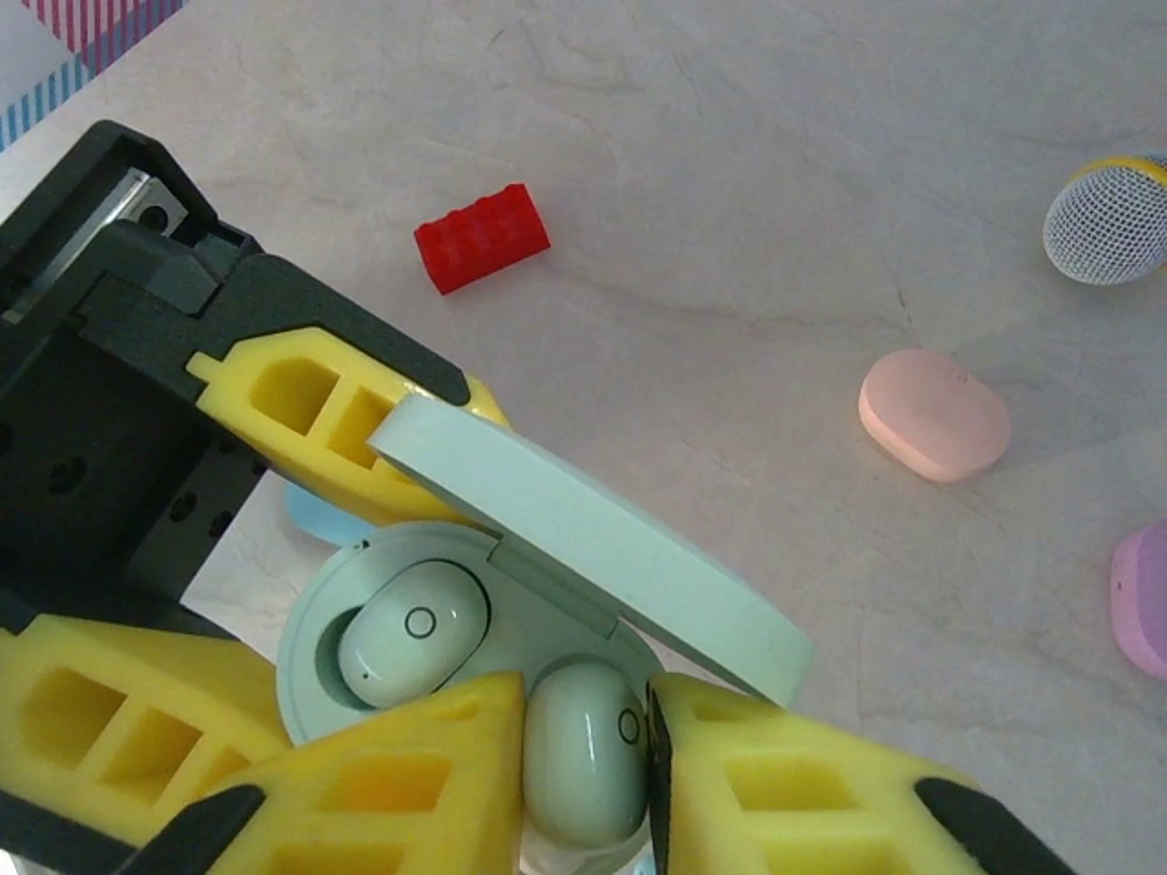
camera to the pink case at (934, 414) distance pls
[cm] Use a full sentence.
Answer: The distance between the lens and the pink case at (934, 414) is 28 cm.
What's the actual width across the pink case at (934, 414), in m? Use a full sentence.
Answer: Width-wise, the pink case at (934, 414) comes in at 0.06 m.
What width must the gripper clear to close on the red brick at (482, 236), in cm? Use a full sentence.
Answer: In reality, the red brick at (482, 236) is 4 cm wide.
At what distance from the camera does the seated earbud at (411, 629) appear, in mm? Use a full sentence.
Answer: The seated earbud at (411, 629) is at a depth of 94 mm.
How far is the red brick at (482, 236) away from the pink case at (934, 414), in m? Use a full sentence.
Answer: The red brick at (482, 236) and the pink case at (934, 414) are 0.23 m apart.
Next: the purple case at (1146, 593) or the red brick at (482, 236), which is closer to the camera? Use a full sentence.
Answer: From the camera's viewpoint, the closer of the purple case at (1146, 593) and the red brick at (482, 236) is the purple case.
